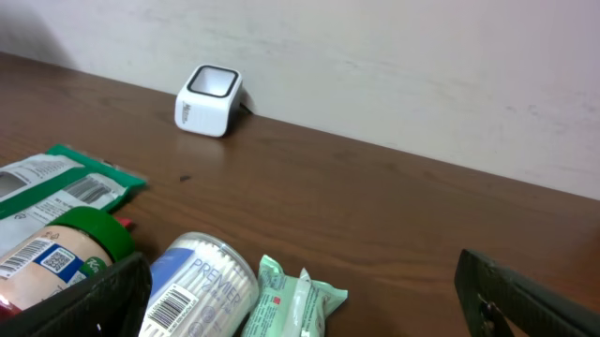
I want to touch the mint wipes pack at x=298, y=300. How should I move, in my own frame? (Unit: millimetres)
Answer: 0 mm to the right / 125 mm down / 102 mm forward
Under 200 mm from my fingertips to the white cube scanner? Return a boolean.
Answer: False
